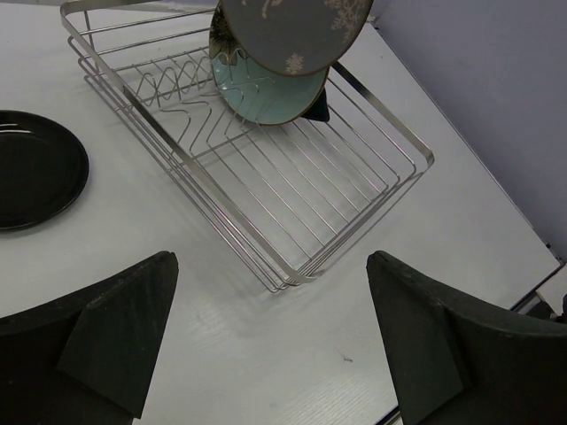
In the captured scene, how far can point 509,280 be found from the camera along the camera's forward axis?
0.595 m

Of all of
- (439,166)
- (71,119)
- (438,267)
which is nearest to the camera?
(71,119)

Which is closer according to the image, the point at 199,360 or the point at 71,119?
the point at 199,360

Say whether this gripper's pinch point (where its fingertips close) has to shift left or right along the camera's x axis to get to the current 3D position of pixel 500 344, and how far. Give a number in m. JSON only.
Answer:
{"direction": "right", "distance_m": 0.043}

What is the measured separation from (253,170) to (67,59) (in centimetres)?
29.2

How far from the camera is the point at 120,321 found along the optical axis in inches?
3.92

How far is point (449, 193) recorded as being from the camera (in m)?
0.650

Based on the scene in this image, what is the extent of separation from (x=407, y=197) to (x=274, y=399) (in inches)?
15.64

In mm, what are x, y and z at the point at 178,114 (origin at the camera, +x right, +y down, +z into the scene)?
(-154, -147, 494)

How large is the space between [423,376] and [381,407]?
1.189 ft

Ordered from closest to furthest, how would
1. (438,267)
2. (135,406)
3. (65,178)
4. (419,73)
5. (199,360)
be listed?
(135,406) < (199,360) < (65,178) < (438,267) < (419,73)

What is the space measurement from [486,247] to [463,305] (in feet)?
2.026

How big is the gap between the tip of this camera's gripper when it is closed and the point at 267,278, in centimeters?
28.1

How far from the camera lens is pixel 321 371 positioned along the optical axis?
394mm

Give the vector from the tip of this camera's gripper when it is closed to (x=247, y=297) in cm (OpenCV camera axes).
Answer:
(-3.9, 7.6, 25.4)

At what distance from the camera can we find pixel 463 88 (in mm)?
799

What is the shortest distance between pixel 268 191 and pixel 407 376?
39.7 cm

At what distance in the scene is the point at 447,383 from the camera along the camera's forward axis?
0.078 meters

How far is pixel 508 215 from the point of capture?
2.258 feet

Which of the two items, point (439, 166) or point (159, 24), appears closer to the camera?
point (159, 24)

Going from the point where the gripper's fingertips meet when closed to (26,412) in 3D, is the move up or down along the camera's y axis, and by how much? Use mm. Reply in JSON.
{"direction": "down", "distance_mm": 22}

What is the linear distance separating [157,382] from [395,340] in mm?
291

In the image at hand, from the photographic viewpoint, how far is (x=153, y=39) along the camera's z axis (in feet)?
1.791

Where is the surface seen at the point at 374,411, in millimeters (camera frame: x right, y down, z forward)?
(101, 222, 394)

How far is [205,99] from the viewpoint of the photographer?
1.730 feet

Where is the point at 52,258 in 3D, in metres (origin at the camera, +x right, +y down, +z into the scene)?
(-0.235, 0.041, 0.345)

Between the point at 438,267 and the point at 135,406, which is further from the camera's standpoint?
the point at 438,267
